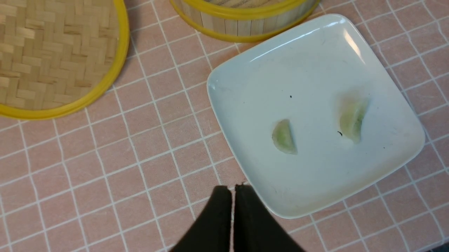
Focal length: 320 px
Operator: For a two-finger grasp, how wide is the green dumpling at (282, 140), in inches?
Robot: approximately 1.0 inches
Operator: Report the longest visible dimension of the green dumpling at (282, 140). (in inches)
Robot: approximately 1.7 inches
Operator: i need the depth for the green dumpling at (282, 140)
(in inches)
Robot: approximately 16.8 inches
